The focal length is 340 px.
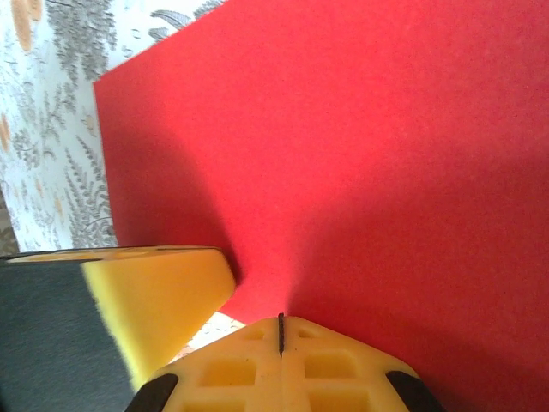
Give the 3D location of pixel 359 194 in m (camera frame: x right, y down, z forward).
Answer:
(0.017, -0.002, 0.071)

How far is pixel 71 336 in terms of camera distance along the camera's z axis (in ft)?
0.269

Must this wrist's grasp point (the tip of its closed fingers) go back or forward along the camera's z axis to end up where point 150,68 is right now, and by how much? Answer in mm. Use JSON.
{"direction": "forward", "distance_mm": 24}

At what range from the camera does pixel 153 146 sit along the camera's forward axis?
12.8 cm

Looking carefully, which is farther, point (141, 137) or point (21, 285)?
point (141, 137)

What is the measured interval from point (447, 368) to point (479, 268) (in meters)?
0.023

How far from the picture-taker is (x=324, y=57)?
6.9 centimetres

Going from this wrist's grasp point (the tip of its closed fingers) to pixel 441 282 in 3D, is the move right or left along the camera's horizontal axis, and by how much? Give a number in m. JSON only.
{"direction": "right", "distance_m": 0.030}

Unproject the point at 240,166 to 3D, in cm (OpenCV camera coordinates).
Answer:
(-1.0, -1.1, 9.5)

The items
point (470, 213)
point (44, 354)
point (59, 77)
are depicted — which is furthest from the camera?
point (59, 77)

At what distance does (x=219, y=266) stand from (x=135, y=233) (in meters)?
0.076

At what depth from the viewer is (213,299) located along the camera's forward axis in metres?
0.099

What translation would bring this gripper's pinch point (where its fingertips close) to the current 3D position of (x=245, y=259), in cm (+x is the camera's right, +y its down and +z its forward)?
(-1.1, -1.9, 1.0)

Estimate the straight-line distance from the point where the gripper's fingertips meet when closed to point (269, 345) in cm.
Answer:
2.1

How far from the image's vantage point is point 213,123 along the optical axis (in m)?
0.099

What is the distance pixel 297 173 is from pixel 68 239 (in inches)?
10.03

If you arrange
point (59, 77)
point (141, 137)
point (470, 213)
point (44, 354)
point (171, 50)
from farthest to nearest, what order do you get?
point (59, 77)
point (141, 137)
point (171, 50)
point (44, 354)
point (470, 213)

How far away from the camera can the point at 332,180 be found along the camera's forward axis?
0.075 m

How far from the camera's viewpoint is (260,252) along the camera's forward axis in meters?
0.097

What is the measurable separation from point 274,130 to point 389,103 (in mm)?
30

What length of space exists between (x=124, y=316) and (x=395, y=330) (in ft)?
0.212

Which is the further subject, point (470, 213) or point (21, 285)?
point (21, 285)

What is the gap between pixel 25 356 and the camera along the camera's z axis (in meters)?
0.081

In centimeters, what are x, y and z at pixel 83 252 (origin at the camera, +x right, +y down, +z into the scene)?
(-6.7, 1.6, 11.5)

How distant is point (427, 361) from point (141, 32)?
0.433ft

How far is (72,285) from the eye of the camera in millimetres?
83

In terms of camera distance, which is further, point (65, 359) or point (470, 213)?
point (65, 359)
